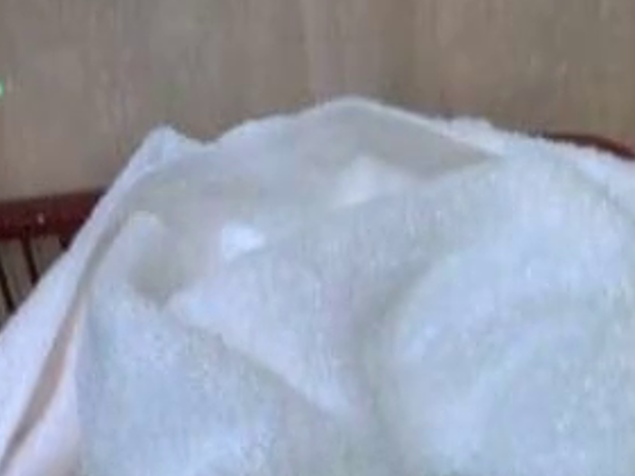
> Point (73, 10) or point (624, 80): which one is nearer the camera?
point (73, 10)
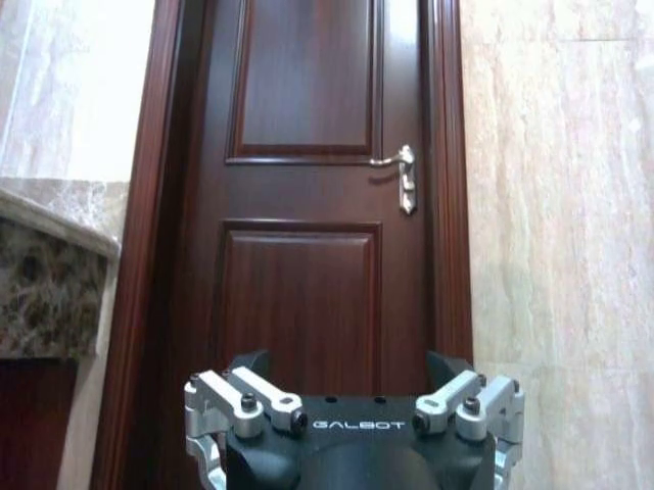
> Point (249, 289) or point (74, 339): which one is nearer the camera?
point (74, 339)
